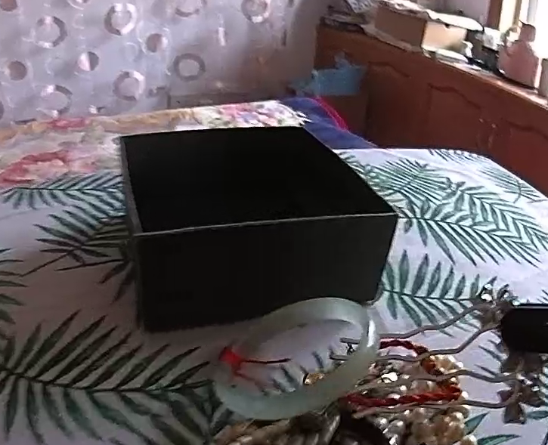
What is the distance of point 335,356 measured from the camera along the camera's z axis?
21.6 cm

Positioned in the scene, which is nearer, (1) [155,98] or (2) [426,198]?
(2) [426,198]

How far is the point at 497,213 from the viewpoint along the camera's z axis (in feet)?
1.278

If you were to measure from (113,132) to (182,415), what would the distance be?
4.025 feet

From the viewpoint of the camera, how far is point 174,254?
19.3cm

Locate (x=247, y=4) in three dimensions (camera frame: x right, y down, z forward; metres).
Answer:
(-0.094, -1.040, 2.025)

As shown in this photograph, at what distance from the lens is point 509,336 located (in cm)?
17.7

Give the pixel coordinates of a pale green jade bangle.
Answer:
[298,369]

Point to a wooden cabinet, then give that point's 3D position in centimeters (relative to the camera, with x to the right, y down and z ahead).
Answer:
[521, 129], at (80.0, -33.6, 134.5)

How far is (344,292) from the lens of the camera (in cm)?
24.1

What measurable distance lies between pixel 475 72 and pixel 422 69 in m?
0.230

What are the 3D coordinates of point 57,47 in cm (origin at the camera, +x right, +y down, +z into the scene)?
(-89.2, -80.3, 177.2)

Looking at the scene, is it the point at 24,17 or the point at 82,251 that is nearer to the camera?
the point at 82,251

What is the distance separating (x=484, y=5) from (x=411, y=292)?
6.704 feet

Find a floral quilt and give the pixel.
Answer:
(66, 153)

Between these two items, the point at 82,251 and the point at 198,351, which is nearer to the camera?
the point at 198,351

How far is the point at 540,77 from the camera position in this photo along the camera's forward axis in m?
1.461

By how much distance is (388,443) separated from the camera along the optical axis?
15.3 cm

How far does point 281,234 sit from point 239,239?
0.063ft

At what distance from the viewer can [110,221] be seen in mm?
304
